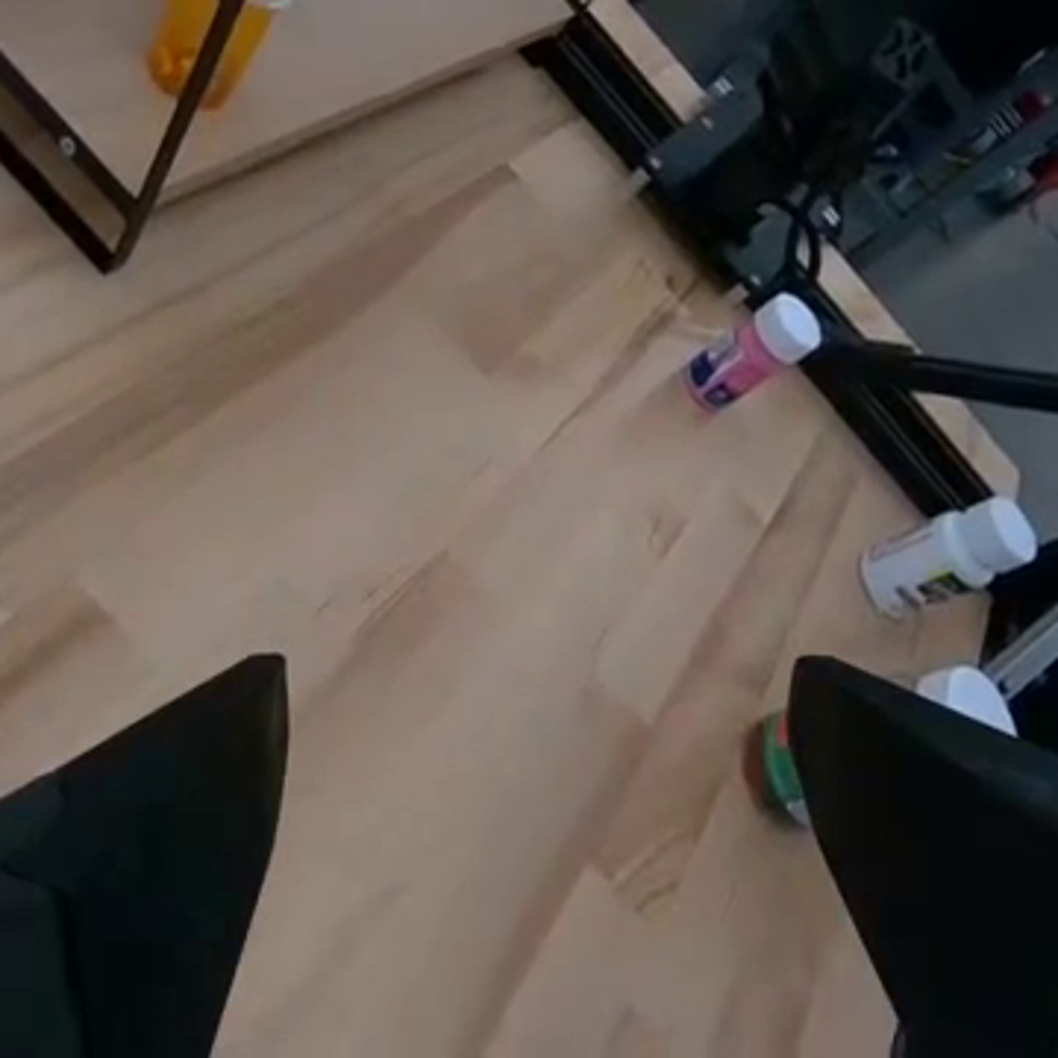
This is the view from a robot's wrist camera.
est. distance the white bottle located at (938, 562) to the pink bottle located at (774, 339) (metres): 0.176
the white bottle located at (938, 562)_width (metres): 0.049
